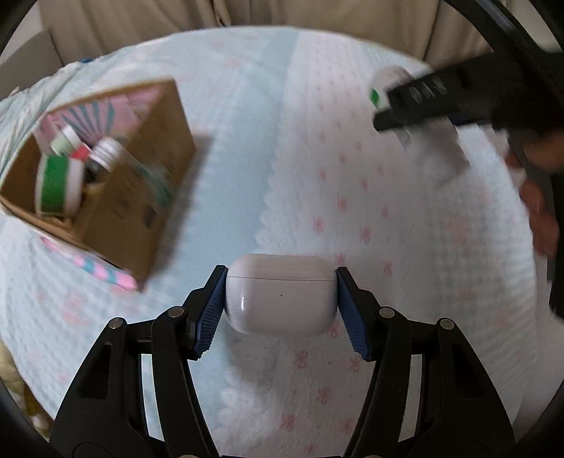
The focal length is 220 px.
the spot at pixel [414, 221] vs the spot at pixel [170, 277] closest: The spot at pixel [170, 277]
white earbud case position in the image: [281, 294]
